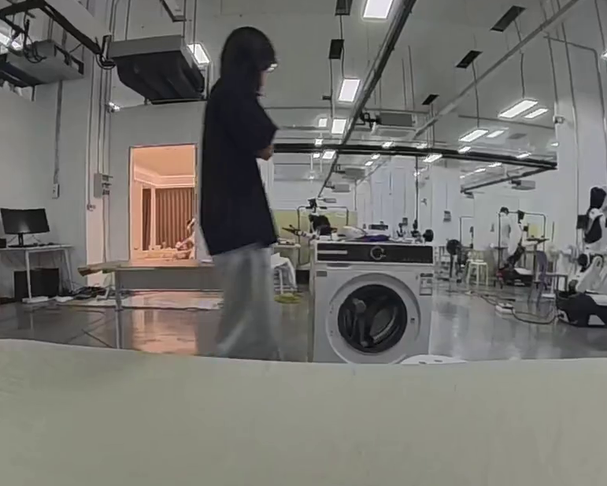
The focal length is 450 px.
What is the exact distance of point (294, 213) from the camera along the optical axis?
7.987 metres

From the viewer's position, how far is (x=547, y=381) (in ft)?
2.868

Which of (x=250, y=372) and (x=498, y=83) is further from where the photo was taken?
(x=498, y=83)

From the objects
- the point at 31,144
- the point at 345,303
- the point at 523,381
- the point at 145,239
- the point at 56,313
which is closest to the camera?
the point at 523,381

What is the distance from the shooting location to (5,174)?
532.1 centimetres

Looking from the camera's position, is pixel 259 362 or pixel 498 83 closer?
pixel 259 362

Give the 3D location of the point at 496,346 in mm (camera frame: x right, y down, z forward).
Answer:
(1678, 845, 3565)

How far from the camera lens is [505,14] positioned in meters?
7.432

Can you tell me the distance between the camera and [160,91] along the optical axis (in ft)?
21.259

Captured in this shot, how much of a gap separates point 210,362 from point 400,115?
8.108 m

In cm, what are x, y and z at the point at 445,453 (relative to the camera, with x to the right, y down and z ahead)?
(20.7, 28.8, 56.4)

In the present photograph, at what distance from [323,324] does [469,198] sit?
6957mm

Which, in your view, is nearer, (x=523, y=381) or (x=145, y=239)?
(x=523, y=381)

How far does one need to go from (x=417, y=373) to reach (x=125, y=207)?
6829 mm

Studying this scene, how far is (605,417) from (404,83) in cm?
907.2

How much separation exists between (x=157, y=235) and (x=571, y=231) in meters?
6.952

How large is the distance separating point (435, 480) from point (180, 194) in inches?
284.74

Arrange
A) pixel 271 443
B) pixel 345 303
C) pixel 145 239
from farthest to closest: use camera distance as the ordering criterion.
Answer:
pixel 145 239 > pixel 345 303 > pixel 271 443

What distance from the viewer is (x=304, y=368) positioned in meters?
0.972

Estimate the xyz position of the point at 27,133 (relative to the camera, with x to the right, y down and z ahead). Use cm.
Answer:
(-409.9, -179.6, 581.8)

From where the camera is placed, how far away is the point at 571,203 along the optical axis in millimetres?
6645

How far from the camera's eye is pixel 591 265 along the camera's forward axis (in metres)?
4.511

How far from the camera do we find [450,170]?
325.95 inches
